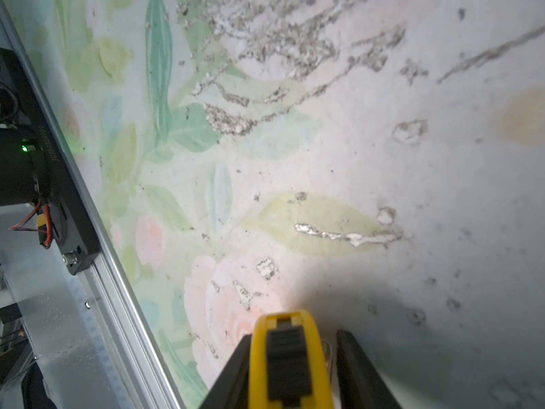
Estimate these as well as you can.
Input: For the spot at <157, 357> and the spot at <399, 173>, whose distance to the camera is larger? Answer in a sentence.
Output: As for the spot at <157, 357> and the spot at <399, 173>, the farther away is the spot at <157, 357>.
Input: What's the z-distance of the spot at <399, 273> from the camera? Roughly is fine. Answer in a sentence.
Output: From the viewpoint of this photo, the spot at <399, 273> is 75mm away.
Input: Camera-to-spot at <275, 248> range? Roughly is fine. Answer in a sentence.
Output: The distance from the camera to the spot at <275, 248> is 104mm.
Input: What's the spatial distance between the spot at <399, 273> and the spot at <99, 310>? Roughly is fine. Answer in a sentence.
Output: Taking depth into account, the spot at <399, 273> and the spot at <99, 310> are 282mm apart.
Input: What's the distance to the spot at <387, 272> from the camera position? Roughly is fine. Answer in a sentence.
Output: The estimated depth of the spot at <387, 272> from the camera is 77mm.
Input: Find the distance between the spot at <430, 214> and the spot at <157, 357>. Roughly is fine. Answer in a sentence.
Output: The segment joining the spot at <430, 214> and the spot at <157, 357> has a length of 224mm.
